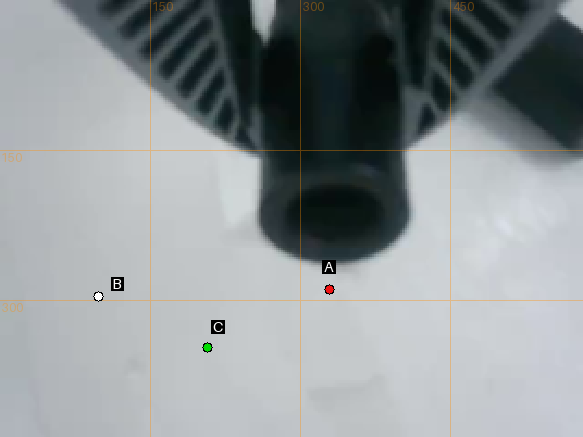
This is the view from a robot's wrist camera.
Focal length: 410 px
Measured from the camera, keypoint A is nineteen centimetres away.
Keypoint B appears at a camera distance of nineteen centimetres.
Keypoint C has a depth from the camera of twenty-one centimetres.
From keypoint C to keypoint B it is six centimetres.
